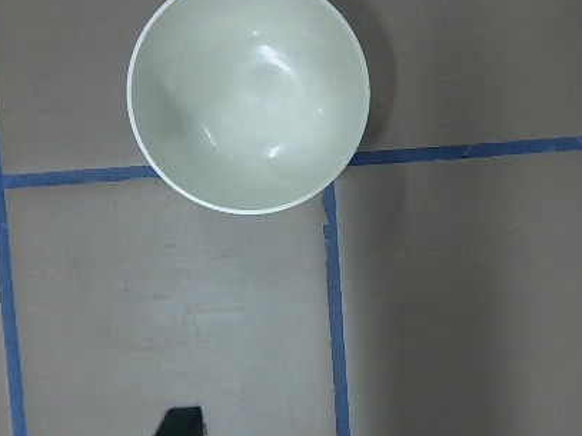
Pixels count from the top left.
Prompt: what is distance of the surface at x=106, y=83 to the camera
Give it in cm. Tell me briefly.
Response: Depth: 48.6 centimeters.

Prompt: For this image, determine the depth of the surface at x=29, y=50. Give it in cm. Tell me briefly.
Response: Roughly 48.6 centimeters.

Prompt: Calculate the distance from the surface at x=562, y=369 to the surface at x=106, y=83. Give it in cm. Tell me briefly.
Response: Just about 39.3 centimeters.

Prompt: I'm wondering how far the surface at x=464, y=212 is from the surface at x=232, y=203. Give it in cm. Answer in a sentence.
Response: My estimate is 16.8 centimeters.

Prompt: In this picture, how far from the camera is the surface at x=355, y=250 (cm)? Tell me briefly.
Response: Around 48.5 centimeters.

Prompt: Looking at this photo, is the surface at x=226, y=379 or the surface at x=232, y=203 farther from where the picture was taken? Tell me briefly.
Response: The surface at x=226, y=379.

